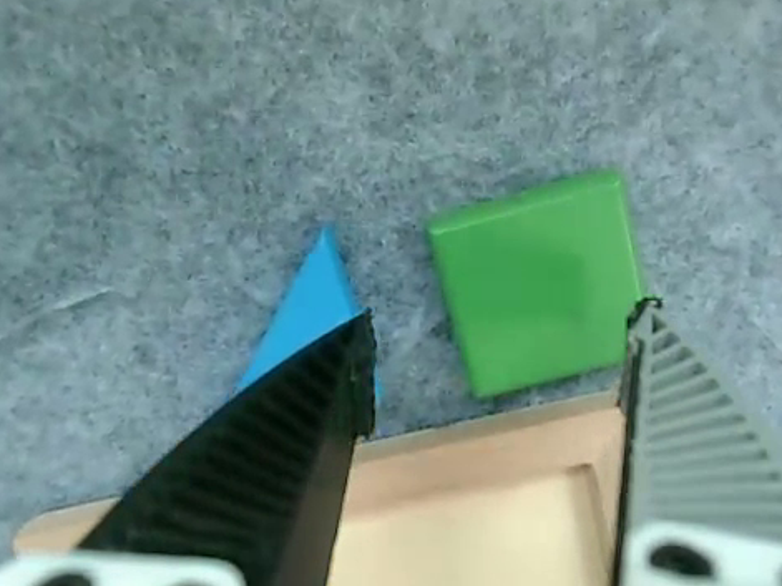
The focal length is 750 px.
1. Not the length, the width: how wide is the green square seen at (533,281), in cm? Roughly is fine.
It's about 3 cm across.
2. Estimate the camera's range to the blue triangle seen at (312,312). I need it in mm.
Close to 137 mm.
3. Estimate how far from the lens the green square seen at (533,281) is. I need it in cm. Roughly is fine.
The depth is 13 cm.
